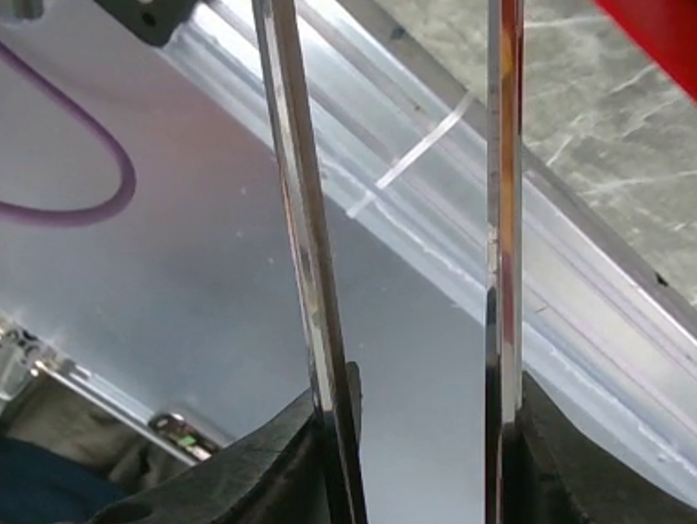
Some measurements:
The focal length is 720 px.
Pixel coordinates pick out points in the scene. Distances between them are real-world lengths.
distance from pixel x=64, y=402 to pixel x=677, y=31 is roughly 0.855 meters
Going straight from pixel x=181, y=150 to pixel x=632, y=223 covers 0.223 meters.
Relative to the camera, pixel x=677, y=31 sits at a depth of 0.171 meters.
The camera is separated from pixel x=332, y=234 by 0.369 meters.
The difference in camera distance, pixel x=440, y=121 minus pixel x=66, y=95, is -0.094 meters.
